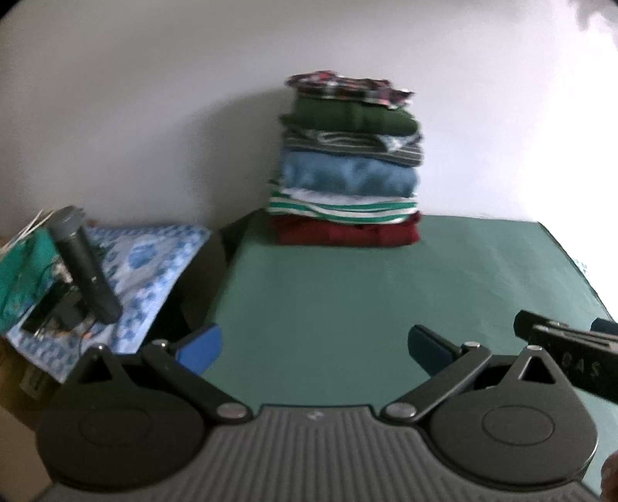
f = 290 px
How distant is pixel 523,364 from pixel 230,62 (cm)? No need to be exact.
63 cm
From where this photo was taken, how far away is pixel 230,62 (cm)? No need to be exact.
46 cm
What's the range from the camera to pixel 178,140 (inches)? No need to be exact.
22 in
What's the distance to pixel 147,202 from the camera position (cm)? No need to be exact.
65 cm
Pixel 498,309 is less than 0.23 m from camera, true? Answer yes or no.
no
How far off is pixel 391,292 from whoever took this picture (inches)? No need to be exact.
17 in
